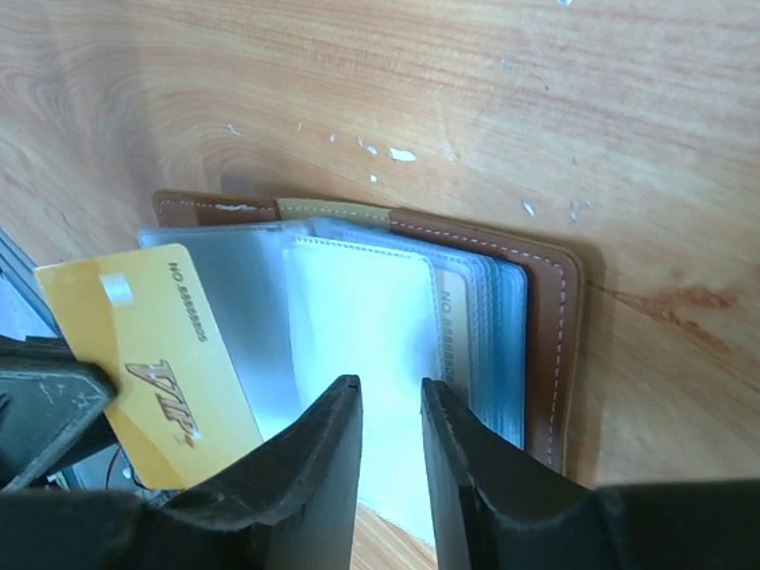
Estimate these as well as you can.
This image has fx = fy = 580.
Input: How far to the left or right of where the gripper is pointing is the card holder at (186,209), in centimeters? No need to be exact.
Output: 8 cm left
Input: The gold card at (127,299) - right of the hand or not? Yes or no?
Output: No
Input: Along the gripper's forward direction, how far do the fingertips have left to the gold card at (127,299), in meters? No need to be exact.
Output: 0.03 m
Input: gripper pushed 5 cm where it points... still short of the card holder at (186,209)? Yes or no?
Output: Yes
